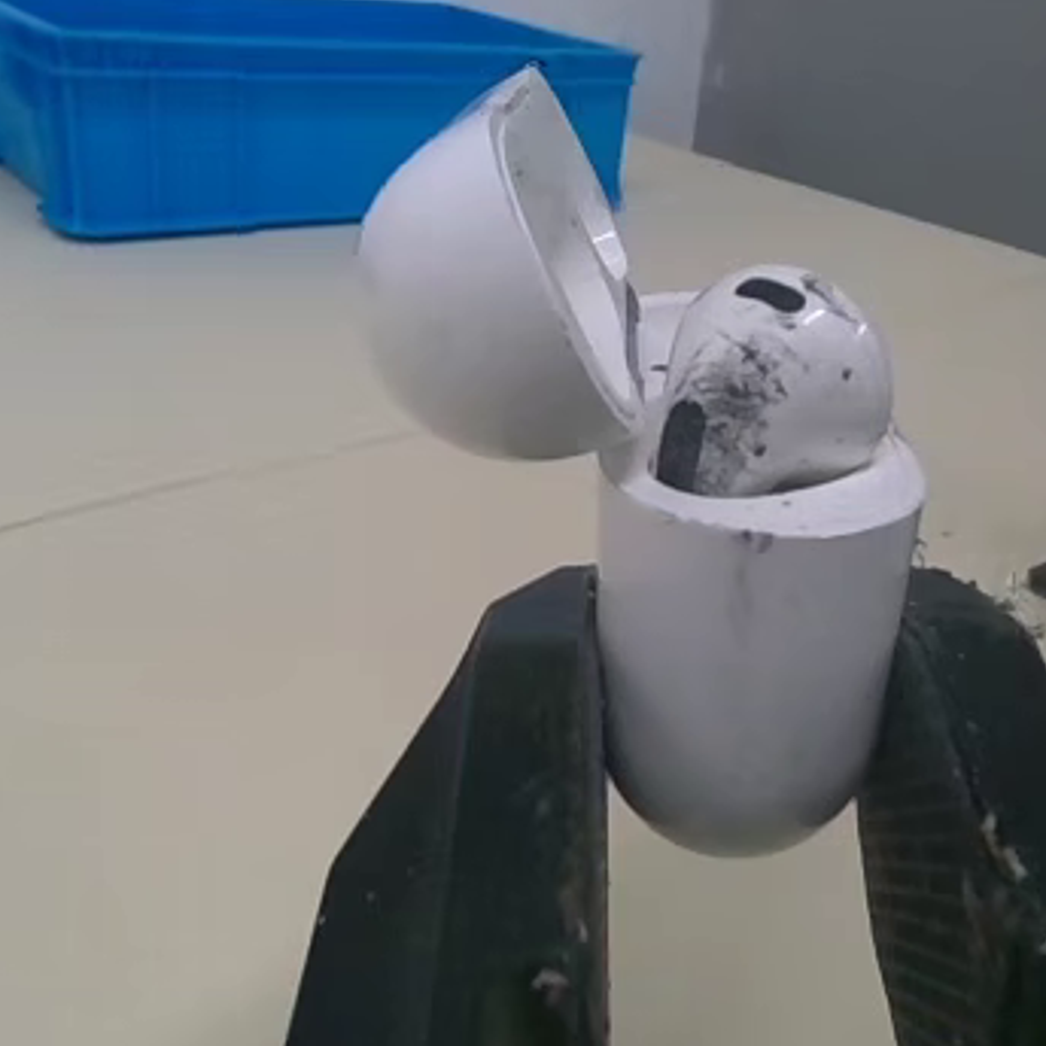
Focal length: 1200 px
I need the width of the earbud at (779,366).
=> Approximately 14 millimeters.
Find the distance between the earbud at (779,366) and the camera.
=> Approximately 72 millimeters.
